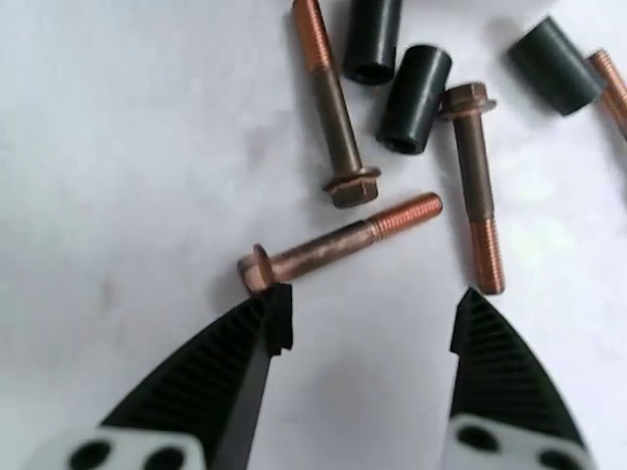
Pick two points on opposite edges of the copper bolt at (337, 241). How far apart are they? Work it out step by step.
True size: about 7.4 cm
Edges: (241, 276), (441, 204)
Apparent size = sqrt((441 - 241)^2 + (276 - 204)^2) = 213 px
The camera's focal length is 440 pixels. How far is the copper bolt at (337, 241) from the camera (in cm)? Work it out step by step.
Depth = focal length * true size / apparent size = 440 * 7.4 / 213 = 15.3 cm
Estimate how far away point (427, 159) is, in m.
0.16
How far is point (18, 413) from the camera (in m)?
0.13
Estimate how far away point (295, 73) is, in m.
0.16
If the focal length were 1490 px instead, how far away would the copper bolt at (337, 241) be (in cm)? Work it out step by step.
Depth = focal length * true size / apparent size = 1490 * 7.4 / 213 = 51.8 cm
